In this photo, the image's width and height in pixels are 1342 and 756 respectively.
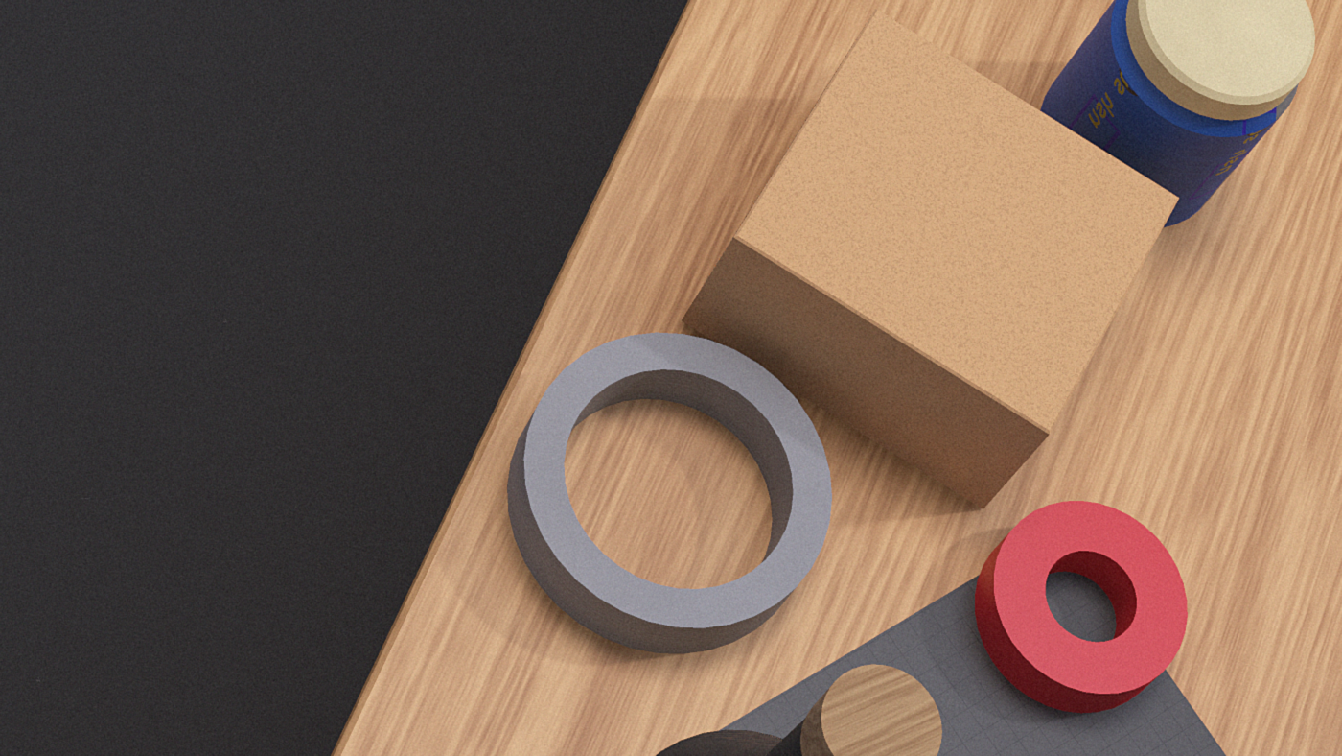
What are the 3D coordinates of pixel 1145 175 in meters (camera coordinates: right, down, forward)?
(0.161, -0.069, 1.318)

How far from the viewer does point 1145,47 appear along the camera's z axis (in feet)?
4.196

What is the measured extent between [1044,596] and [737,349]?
130 millimetres

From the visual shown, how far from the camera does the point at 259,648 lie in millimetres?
1973

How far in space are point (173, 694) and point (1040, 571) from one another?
78.0 centimetres

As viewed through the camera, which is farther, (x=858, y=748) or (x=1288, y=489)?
(x=1288, y=489)

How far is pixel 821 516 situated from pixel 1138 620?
0.112 m

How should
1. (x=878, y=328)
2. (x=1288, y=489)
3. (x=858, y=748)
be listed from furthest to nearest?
(x=1288, y=489) → (x=878, y=328) → (x=858, y=748)

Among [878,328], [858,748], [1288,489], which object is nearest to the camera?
[858,748]

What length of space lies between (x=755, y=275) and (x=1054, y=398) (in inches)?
4.08

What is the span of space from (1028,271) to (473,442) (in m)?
0.822

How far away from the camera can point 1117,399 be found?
1328mm

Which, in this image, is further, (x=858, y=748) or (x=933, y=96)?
(x=933, y=96)

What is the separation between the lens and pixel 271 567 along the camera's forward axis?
199.3 cm

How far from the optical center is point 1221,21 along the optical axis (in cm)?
128.5

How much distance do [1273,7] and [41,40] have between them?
955 mm

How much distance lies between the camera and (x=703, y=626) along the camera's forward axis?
4.022 ft

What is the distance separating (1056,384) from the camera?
1.248 meters

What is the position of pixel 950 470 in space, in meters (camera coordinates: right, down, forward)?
(0.092, 0.031, 1.287)

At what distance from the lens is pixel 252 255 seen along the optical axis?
2.062 metres

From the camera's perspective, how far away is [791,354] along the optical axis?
50.31 inches

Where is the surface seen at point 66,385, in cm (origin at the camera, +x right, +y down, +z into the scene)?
(-31.1, 0.4, 200.4)
